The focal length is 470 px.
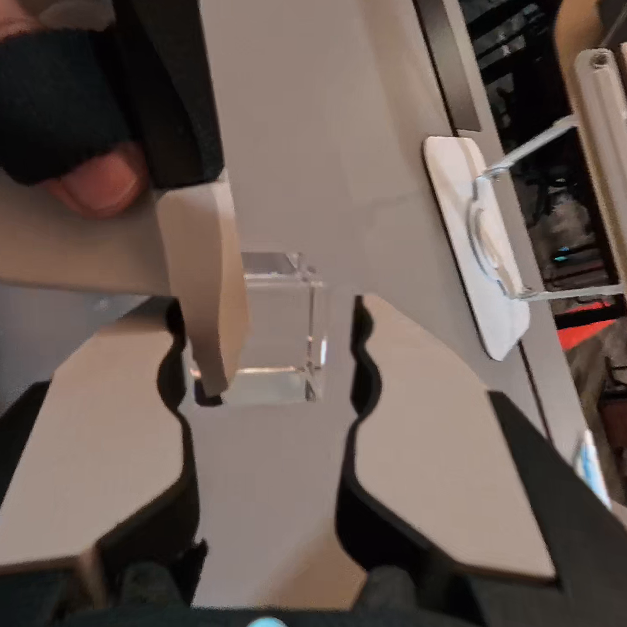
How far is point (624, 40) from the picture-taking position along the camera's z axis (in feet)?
1.175

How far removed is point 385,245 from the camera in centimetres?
36.1

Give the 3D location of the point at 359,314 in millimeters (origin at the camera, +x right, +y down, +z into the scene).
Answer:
(11, 0, 123)

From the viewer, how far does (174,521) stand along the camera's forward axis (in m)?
0.070

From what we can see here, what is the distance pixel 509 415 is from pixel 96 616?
7.4 centimetres

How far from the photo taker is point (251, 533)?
206 millimetres

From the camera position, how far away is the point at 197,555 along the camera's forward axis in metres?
0.182

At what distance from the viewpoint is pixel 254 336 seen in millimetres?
125

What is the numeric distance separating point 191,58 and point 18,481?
0.249 ft

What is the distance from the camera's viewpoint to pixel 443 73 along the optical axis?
1.792 ft

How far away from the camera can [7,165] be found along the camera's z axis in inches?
3.29

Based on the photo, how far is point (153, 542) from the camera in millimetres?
67

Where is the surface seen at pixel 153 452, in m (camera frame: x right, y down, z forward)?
(-0.027, 0.023, 0.075)

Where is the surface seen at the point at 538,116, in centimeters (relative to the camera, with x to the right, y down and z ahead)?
(90.5, -80.7, 206.3)
